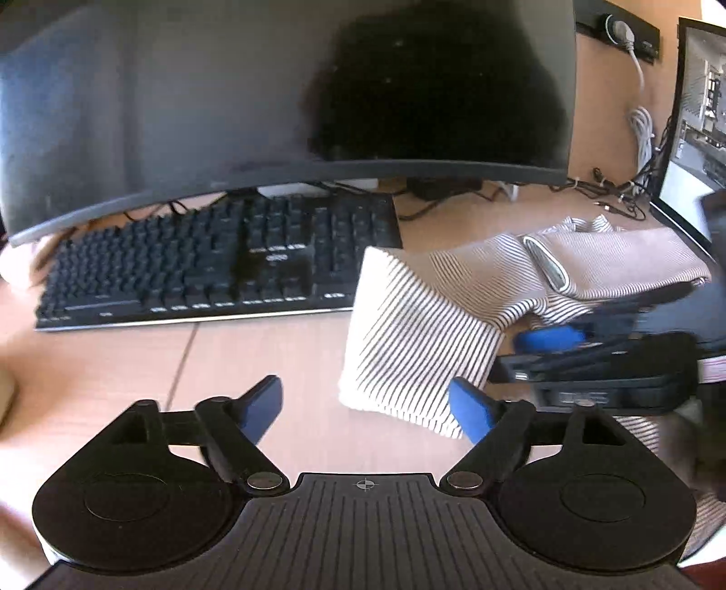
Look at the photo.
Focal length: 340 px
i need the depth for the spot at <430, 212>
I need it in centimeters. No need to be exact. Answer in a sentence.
The spot at <430, 212> is at a depth of 42 cm.
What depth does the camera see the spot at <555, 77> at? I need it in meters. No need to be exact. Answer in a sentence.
The distance from the camera to the spot at <555, 77> is 0.24 m.
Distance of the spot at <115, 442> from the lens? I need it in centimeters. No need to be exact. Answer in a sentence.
From the lens, the spot at <115, 442> is about 7 cm away.
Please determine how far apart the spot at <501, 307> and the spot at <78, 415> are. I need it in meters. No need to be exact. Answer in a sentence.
The estimated distance from the spot at <78, 415> to the spot at <501, 307> is 0.37 m.
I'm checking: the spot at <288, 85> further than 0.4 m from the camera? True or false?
False
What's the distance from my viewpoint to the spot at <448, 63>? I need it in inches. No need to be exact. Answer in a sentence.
Looking through the camera, the spot at <448, 63> is about 9 in away.
